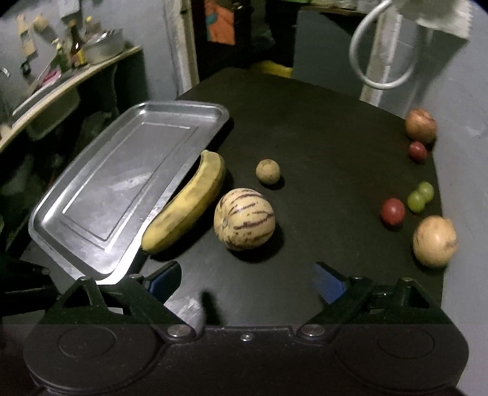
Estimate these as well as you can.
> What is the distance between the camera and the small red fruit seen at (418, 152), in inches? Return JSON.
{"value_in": 11}
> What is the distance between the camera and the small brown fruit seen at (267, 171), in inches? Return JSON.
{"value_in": 9}
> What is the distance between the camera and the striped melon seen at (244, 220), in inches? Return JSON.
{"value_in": 7}
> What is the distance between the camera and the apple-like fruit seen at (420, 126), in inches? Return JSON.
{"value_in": 11}
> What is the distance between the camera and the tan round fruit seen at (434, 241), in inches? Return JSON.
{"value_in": 6}
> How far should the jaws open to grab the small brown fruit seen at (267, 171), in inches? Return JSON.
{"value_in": 1}
